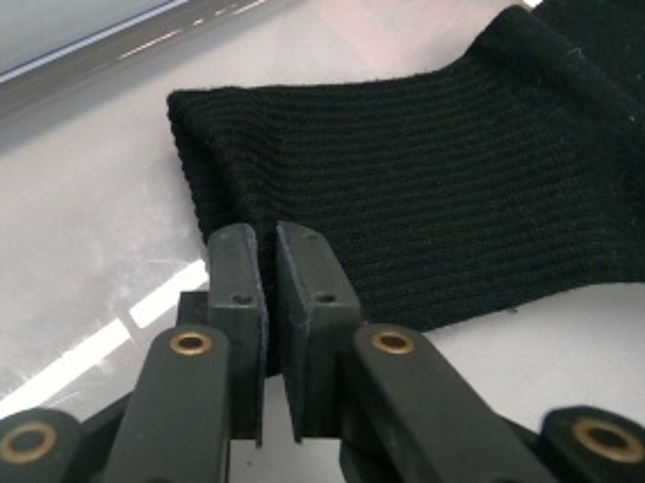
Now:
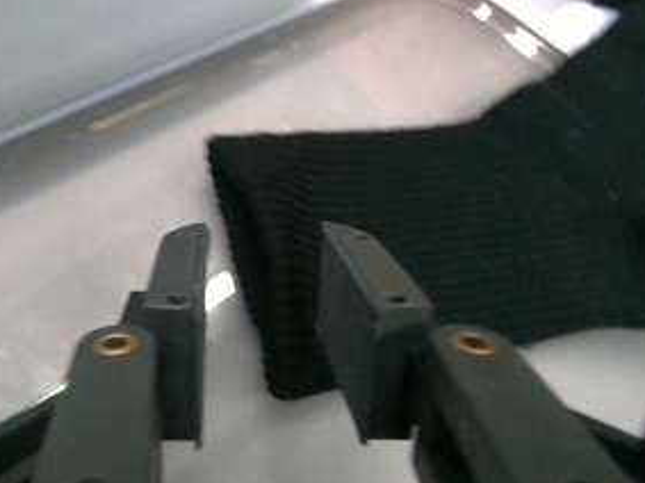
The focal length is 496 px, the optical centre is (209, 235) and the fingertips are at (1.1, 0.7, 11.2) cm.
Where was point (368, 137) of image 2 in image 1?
[340, 91]
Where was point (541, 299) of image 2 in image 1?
[529, 256]
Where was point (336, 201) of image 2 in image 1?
[307, 163]
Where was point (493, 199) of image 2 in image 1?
[479, 149]
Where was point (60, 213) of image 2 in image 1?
[26, 175]
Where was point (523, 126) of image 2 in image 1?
[512, 61]
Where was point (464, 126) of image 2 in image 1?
[445, 71]
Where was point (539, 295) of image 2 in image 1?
[527, 251]
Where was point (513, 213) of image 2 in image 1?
[503, 161]
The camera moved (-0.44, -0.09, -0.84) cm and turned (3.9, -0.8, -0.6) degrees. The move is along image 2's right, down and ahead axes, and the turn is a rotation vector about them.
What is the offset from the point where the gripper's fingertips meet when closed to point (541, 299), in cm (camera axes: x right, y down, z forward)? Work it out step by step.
Same point in image 1: (529, 256)
Lens distortion: small
Corrected for the turn = (529, 256) rotated by (-3.9, 0.8, 0.6) degrees = (540, 294)
Parallax in y = 294 - 299 = -5 px, too small to triangulate
Depth by eye ≈ 12.2 cm
Right of the camera = (x - centre x) * depth / focal length = (541 - 209) * 12.2 / 496 = 8.2 cm
Down from the camera = (y - centre y) * depth / focal length = (299 - 235) * 12.2 / 496 = 1.6 cm
Offset = (right, down, depth) - fingertips = (8.2, 1.6, 12.2) - (1.1, 0.7, 11.2) = (7.1, 0.9, 1.0) cm
Between the fingers? no
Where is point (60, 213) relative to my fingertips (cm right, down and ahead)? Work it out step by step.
Same point in image 1: (26, 175)
Lens distortion: small
Corrected for the turn = (26, 175) rotated by (-3.9, 0.8, 0.6) degrees = (35, 207)
Parallax in x = 35 - 60 = -25 px
Pixels from centre = 35 - 209 = -174 px
Depth = (focal length * move right - pixels from centre * move ahead) / parallax = (496 * (-0.44) - (-174) * (-0.84)) / (-25) = (-218.24 - 146.16) / (-25) = -364.4 / (-25) = 14.6 cm
Right of the camera = (x - centre x) * depth / focal length = (60 - 209) * 14.6 / 496 = -4.4 cm
Down from the camera = (y - centre y) * depth / focal length = (213 - 235) * 14.6 / 496 = -0.6 cm
Offset = (right, down, depth) - fingertips = (-4.4, -0.6, 14.6) - (1.1, 0.7, 11.2) = (-5.5, -1.3, 3.4) cm
Between the fingers? no
